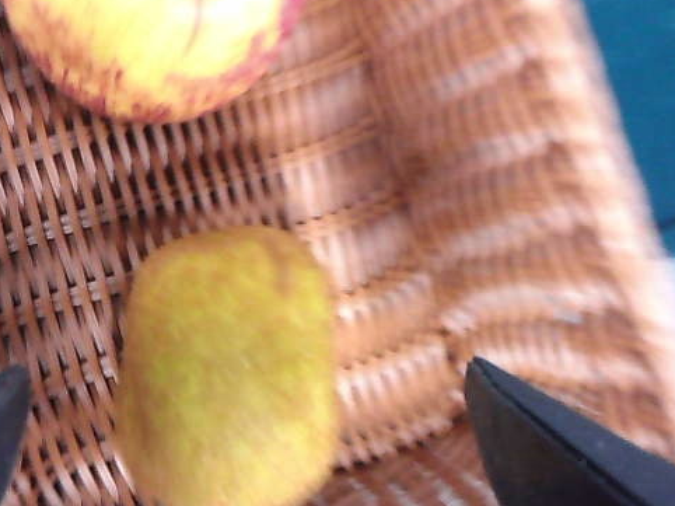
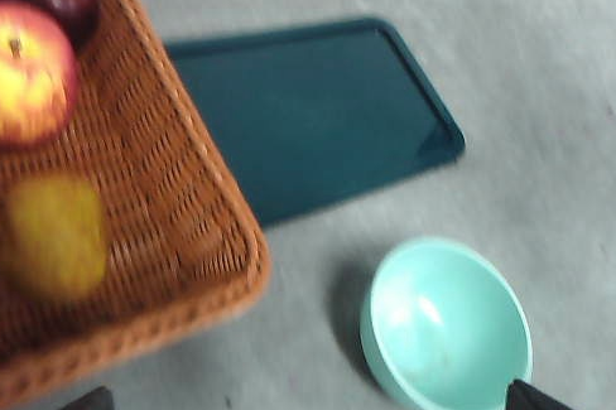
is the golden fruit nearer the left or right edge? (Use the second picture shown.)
left
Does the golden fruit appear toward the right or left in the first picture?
left
